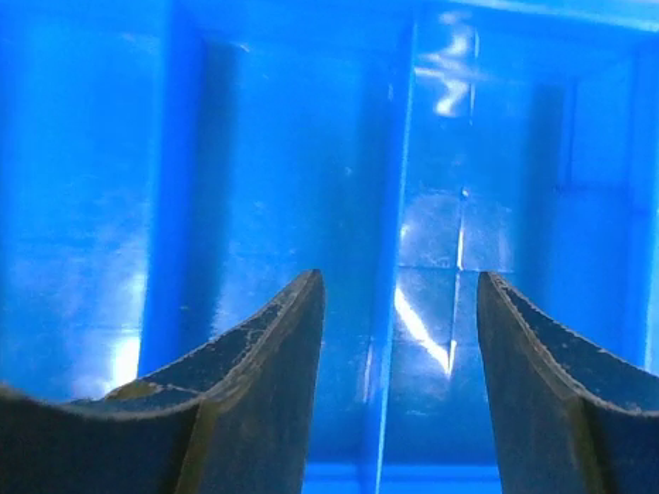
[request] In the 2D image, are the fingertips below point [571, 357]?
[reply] no
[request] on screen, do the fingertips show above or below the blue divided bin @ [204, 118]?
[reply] below
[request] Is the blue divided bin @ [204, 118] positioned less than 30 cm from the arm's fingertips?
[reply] yes
